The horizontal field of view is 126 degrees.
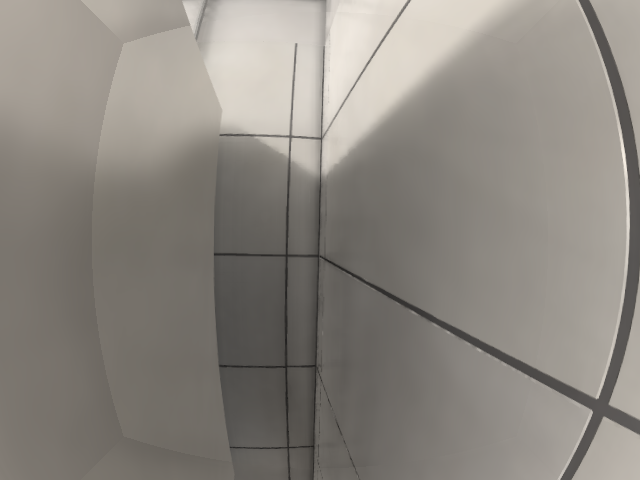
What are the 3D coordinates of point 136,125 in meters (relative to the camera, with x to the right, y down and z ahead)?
(-0.167, -0.104, 0.214)

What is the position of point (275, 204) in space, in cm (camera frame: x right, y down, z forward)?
(-10.9, -8.7, 70.2)

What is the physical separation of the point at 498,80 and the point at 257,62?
72.9 cm

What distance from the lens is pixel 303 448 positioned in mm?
739

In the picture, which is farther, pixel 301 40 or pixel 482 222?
pixel 301 40

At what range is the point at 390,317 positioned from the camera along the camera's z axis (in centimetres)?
28.1

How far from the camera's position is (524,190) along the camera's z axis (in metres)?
0.117

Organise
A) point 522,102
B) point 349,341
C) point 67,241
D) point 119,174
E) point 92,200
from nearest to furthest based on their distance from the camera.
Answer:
point 522,102 → point 67,241 → point 92,200 → point 119,174 → point 349,341

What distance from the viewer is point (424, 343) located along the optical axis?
0.691 feet

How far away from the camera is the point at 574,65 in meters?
0.074

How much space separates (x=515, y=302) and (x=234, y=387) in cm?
76.3

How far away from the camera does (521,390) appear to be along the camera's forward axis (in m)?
0.107

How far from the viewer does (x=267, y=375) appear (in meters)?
0.714

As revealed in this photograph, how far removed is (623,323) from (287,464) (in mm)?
986

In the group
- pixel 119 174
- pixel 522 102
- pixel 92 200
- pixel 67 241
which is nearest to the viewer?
pixel 522 102

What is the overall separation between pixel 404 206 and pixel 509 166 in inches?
5.23

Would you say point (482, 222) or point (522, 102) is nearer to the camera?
point (522, 102)

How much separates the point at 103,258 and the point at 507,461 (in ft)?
0.966

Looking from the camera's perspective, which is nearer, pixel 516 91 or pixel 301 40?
pixel 516 91

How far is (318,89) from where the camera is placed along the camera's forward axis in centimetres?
70.7

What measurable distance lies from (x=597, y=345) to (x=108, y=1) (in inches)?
13.17

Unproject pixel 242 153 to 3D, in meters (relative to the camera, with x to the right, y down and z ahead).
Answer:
(-0.193, -0.215, 0.683)

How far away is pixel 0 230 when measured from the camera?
7.4 centimetres
